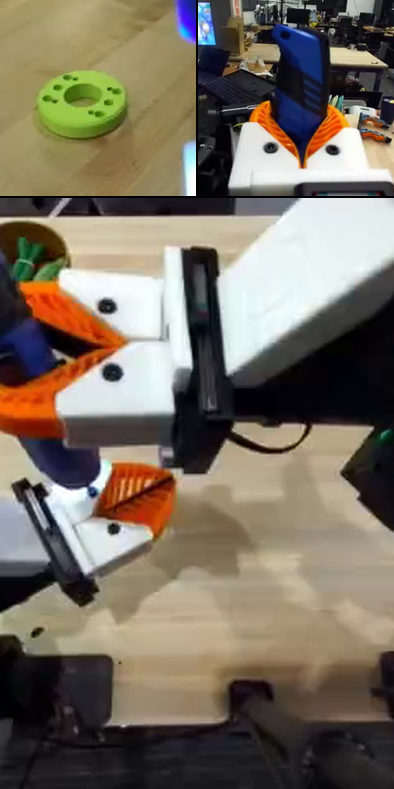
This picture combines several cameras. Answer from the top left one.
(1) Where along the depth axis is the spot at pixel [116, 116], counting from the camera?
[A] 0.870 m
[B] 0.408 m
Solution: [B] 0.408 m
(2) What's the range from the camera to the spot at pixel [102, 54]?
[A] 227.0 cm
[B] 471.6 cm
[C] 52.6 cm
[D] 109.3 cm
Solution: [C] 52.6 cm
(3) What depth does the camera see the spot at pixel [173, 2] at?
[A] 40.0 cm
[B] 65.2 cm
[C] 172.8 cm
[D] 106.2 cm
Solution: [B] 65.2 cm
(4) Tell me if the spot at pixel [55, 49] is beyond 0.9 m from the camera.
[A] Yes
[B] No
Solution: [B] No
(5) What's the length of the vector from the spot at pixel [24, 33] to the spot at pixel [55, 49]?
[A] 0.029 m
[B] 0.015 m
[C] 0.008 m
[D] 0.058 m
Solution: [D] 0.058 m
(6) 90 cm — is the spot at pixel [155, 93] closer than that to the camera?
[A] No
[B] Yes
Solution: [B] Yes
